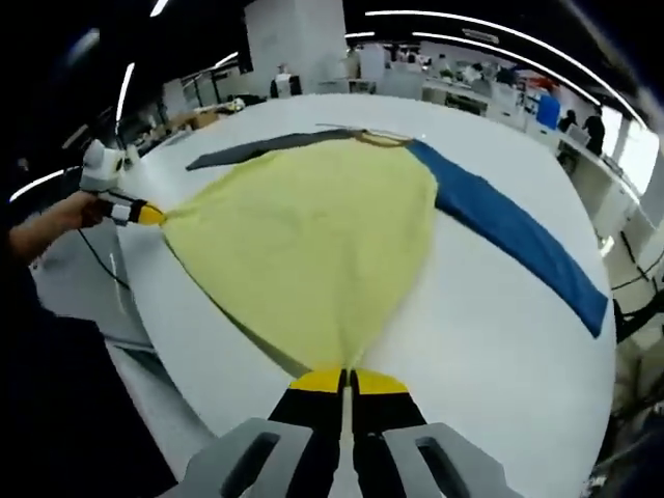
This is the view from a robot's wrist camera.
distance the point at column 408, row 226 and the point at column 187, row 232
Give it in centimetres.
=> 29.4
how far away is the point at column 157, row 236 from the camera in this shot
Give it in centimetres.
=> 27.5
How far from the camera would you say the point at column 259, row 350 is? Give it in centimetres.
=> 16.0
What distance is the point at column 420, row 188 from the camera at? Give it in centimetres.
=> 27.2
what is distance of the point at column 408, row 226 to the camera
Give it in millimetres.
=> 228
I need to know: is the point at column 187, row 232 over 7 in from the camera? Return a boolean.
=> true
